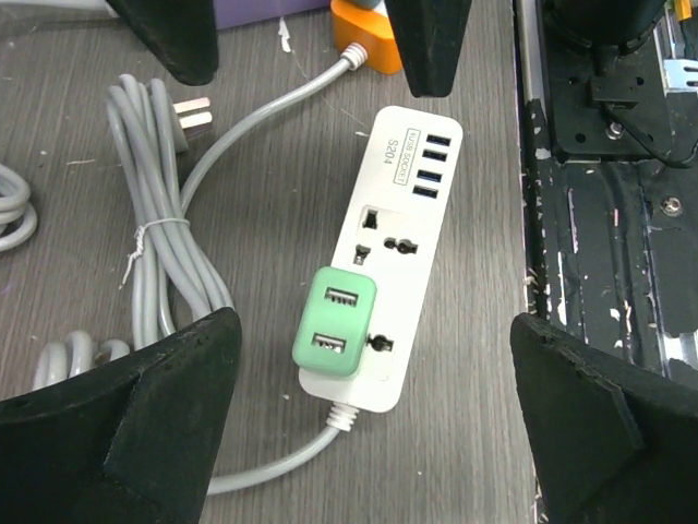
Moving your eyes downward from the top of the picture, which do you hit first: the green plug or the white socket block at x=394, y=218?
The white socket block
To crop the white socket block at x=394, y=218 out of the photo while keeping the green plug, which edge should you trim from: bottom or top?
Top
